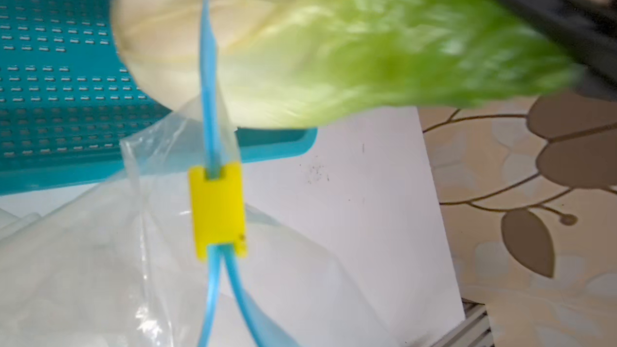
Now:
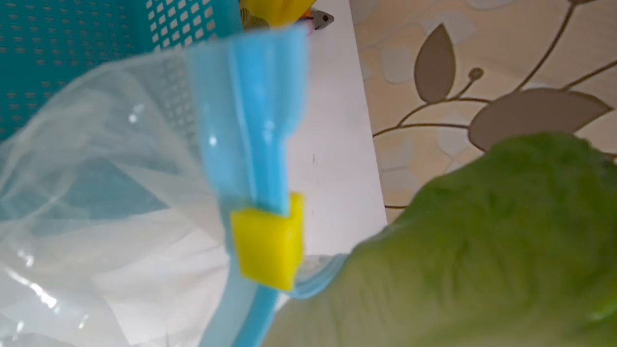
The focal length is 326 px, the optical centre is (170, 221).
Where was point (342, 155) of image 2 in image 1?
[391, 147]
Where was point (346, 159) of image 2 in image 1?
[396, 151]
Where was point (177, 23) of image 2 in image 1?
hidden
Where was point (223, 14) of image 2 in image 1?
hidden
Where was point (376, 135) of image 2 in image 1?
[426, 131]
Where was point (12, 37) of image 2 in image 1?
[97, 32]
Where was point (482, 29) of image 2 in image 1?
hidden
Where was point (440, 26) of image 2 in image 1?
hidden
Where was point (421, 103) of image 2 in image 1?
hidden
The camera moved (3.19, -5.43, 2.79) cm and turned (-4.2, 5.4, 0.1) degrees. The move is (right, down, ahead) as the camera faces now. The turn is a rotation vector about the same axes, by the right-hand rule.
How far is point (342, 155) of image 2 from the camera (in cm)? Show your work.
In image 1: (391, 147)
Lens distortion: small
Without the rotation = (391, 147) rotated by (4.2, -5.4, -0.1) degrees = (352, 126)
Shift in y = 126 − 155 = -29 px
Pixels from centre = 126 − 221 = -95 px
Depth = (focal length × move down − pixels from centre × move ahead) ÷ shift = (326 × (-5.43) − (-95) × 2.79) ÷ (-29) = (-1770.18 − (-265.05)) ÷ (-29) = -1505.13 ÷ (-29) = 51.9 cm
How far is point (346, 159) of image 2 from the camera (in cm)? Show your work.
In image 1: (396, 151)
Lens distortion: small
Without the rotation = (396, 151) rotated by (4.2, -5.4, -0.1) degrees = (357, 130)
Shift in y = 130 − 159 = -29 px
Pixels from centre = 130 − 221 = -91 px
Depth = (focal length × move down − pixels from centre × move ahead) ÷ shift = (326 × (-5.43) − (-91) × 2.79) ÷ (-29) = (-1770.18 − (-253.89)) ÷ (-29) = -1516.29 ÷ (-29) = 52.3 cm
